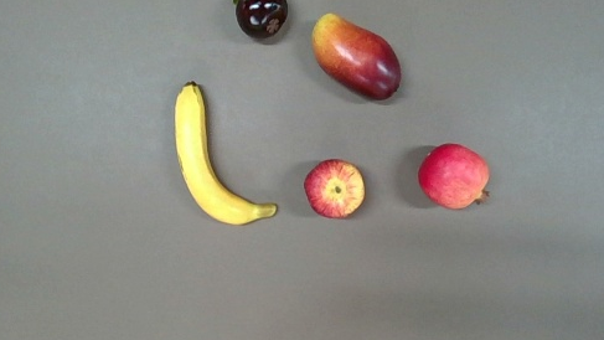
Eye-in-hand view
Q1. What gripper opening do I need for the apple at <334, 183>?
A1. About 7.0 cm.

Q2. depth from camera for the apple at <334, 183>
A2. About 56.3 cm.

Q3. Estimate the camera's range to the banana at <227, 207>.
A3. About 60.1 cm.

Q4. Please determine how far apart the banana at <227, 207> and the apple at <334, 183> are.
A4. About 13.8 cm.

